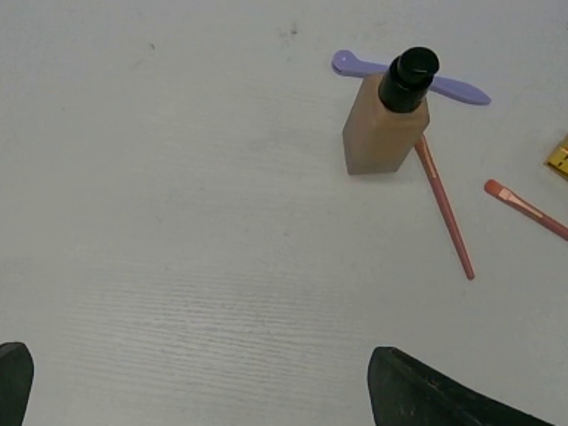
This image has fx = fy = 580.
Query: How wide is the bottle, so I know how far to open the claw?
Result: Roughly 3.9 centimeters.
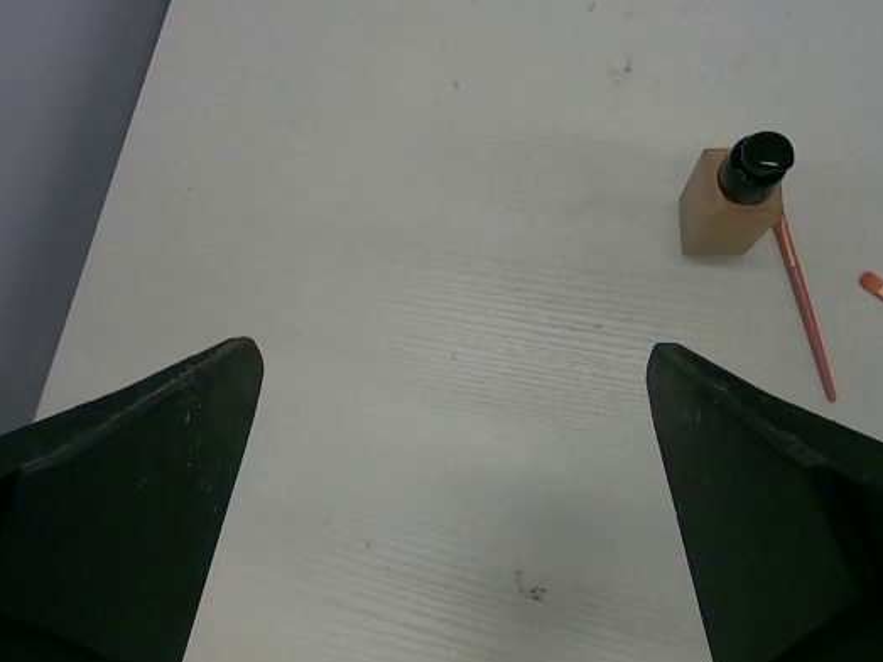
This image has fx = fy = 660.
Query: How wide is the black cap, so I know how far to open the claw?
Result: Roughly 2.1 centimeters.
